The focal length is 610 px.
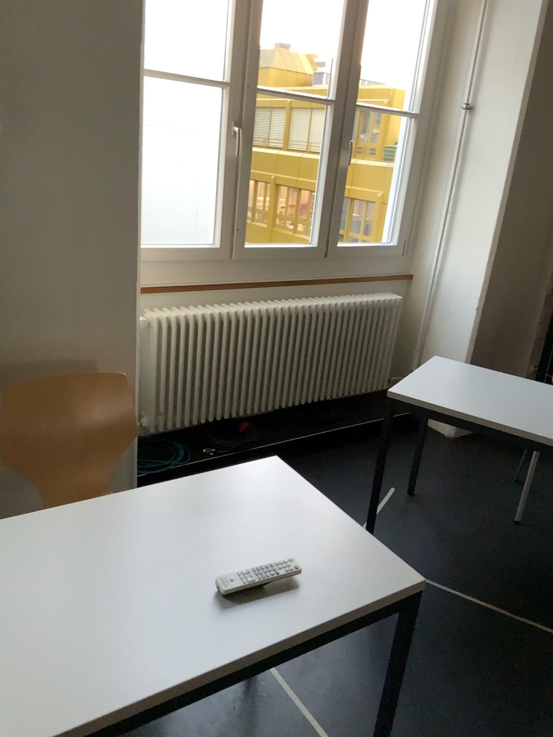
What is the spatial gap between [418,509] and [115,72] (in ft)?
7.42

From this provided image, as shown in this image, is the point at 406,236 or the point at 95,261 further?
the point at 406,236

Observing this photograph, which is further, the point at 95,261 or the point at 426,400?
the point at 426,400

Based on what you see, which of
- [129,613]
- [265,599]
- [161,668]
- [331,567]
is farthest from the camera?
[331,567]

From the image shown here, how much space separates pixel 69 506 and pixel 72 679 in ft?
1.70

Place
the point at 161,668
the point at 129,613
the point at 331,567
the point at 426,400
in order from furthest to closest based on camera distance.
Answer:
the point at 426,400 → the point at 331,567 → the point at 129,613 → the point at 161,668

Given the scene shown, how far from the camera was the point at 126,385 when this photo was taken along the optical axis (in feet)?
7.13

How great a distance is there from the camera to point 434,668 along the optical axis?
2.03m

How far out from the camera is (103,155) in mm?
2027

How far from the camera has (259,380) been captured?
3.26m

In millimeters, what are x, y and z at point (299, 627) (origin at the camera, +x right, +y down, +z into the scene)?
(46, 510, 1168)

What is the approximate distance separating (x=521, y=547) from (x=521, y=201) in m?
1.82

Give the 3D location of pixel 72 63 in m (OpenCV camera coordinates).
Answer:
(-0.63, -0.92, 1.89)

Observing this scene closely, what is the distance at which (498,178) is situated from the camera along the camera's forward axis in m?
3.29

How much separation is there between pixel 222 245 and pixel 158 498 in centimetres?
175

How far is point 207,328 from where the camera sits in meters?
2.97

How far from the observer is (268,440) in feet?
10.7

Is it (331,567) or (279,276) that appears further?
(279,276)

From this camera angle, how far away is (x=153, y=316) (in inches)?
110

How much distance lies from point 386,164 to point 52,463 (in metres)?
2.97

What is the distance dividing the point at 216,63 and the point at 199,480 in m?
1.98

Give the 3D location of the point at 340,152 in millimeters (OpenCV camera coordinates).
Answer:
(339, -1095, 3225)

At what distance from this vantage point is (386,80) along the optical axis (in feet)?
12.7
